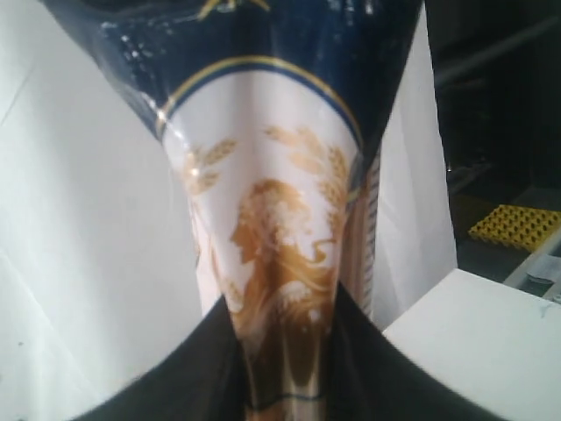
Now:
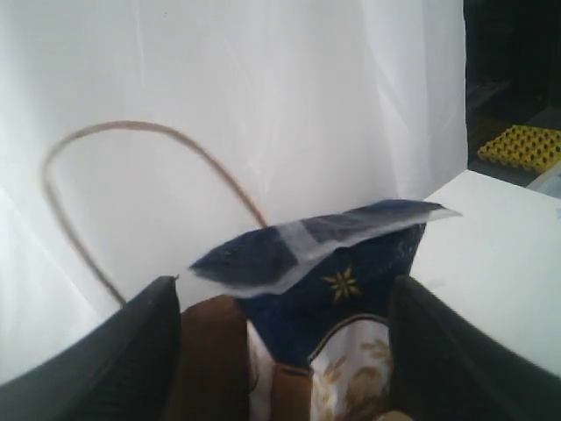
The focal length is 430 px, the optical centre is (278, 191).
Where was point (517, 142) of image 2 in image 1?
[506, 222]
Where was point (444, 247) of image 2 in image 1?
[441, 346]
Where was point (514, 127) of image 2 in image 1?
[501, 207]
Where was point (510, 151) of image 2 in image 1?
[500, 230]
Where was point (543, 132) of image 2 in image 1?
[529, 212]
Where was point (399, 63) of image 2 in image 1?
[386, 177]
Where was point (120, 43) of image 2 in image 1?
[155, 187]
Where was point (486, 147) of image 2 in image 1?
[477, 227]
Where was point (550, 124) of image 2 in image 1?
[535, 204]
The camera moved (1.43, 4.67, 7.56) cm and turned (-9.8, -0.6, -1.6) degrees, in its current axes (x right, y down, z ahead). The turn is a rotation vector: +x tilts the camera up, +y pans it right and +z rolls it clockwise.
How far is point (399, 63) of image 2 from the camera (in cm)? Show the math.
Same point in image 1: (386, 177)
Lens distortion: small
With the camera's turn undone = (386, 177) rotated by (9.8, 0.6, 1.6) degrees = (394, 105)
Disparity in y = 105 − 63 = 42 px
Pixels from centre = 105 − 191 = -86 px
Depth = (focal length × move down − pixels from centre × move ahead) ÷ disparity = (430 × 4.67 − (-86) × 7.56) ÷ 42 = (2008.1 − (-650.16)) ÷ 42 = 2658.26 ÷ 42 = 63.3 cm
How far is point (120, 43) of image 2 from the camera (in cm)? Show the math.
Same point in image 1: (155, 187)
Lens distortion: small
With the camera's turn undone = (155, 187) rotated by (9.8, 0.6, 1.6) degrees = (159, 109)
Disparity in y = 109 − 43 = 66 px
Pixels from centre = 109 − 191 = -82 px
Depth = (focal length × move down − pixels from centre × move ahead) ÷ disparity = (430 × 4.67 − (-82) × 7.56) ÷ 66 = (2008.1 − (-619.92)) ÷ 66 = 2628.02 ÷ 66 = 39.8 cm
